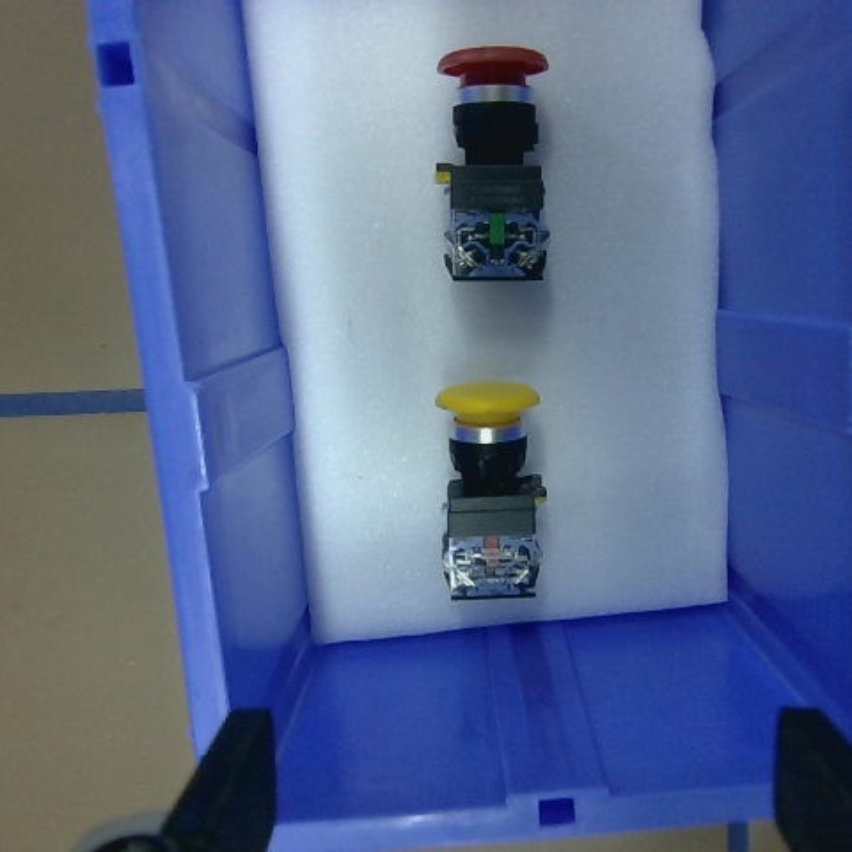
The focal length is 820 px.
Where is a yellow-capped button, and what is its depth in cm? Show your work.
Position in the image: (481, 403)
Edges: (437, 403), (536, 403)
Apparent size = 536 - 437 = 99 px
True size ≈ 3.6 cm
Depth = focal length · true size / apparent size = 820 · 3.6 / 99 = 29.8 cm
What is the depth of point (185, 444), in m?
0.22
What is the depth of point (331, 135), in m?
0.30
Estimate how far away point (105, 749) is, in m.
0.36
